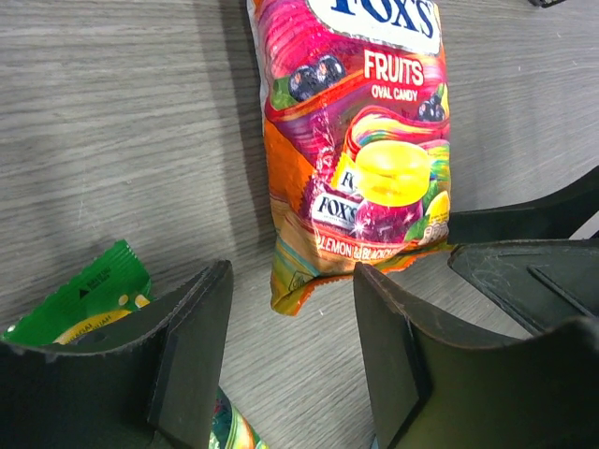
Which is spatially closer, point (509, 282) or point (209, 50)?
point (209, 50)

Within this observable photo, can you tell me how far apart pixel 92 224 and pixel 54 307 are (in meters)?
0.032

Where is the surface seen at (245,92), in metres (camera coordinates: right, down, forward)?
(-0.024, -0.059, 0.160)

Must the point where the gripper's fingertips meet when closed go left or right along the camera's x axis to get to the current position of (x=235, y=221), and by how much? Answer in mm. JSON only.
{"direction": "left", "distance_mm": 25}

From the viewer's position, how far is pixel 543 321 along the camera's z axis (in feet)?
0.594

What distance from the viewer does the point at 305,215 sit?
142 millimetres

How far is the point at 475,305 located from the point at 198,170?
0.783 ft

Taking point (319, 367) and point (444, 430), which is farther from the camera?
point (319, 367)

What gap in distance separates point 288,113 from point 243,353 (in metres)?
0.105

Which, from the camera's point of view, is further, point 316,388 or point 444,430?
point 316,388

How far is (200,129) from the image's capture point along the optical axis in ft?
0.487

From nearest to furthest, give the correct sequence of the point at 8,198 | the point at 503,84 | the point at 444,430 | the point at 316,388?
the point at 444,430, the point at 8,198, the point at 316,388, the point at 503,84

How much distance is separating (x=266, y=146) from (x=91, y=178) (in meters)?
0.065

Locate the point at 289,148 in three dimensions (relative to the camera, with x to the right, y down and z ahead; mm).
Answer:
(-4, -30, 141)

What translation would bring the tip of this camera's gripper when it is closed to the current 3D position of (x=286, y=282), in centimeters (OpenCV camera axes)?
(-0.2, 0.4, -0.2)

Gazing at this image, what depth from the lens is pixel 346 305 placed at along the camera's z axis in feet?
0.661

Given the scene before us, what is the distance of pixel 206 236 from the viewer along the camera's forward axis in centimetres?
15.2

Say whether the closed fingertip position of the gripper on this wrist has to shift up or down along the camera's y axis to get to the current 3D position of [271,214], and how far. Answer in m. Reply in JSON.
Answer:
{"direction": "up", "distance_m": 0.024}

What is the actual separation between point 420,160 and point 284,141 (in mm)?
73

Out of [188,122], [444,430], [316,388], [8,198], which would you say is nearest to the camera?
[444,430]

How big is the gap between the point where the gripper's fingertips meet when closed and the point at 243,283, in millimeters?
27

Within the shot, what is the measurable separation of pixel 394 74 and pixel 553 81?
0.292 meters

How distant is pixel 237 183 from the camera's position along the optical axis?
159 millimetres

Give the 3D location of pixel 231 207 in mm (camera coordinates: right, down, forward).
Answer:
(-30, -8, 158)

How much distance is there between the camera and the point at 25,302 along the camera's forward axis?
0.381ft

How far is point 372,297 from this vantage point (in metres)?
0.118

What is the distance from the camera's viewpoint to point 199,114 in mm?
148
